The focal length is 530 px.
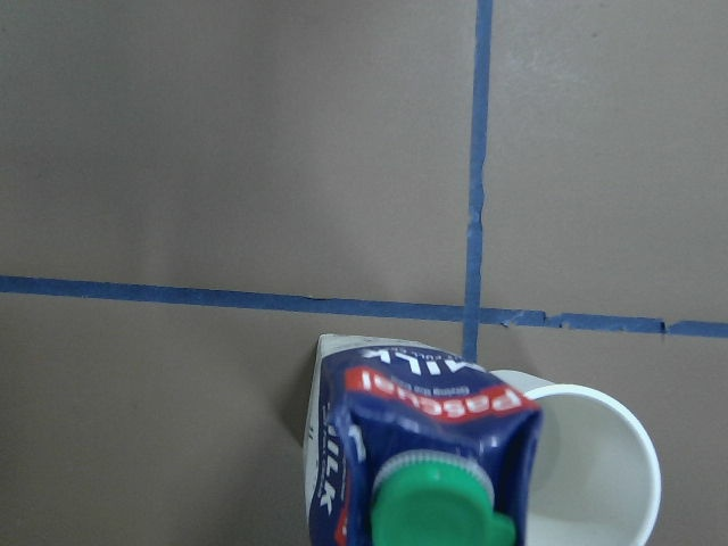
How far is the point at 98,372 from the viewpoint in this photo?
0.308m

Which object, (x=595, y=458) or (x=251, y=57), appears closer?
(x=595, y=458)

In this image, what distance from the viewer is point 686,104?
0.344m

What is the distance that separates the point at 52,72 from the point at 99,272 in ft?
0.401

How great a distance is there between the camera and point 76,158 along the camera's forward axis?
312 mm

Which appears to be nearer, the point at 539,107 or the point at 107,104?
the point at 107,104

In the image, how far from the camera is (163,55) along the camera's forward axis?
317 millimetres

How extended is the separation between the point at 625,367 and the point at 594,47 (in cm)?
20.7

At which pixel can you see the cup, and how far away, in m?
(596,478), 0.273 m

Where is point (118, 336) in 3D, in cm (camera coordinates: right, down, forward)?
(-14.4, 3.5, 31.0)

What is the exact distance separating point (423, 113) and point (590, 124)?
10.9 cm

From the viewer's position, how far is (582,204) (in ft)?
1.104

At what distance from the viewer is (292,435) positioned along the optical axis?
1.035 feet

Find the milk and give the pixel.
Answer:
[422,454]

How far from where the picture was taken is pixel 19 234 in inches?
12.10

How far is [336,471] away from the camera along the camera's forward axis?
15.1 cm

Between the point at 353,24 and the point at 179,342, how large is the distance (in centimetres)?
22.1

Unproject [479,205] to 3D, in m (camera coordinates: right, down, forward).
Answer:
(0.072, -0.044, 0.331)

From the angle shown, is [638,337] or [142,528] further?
[638,337]
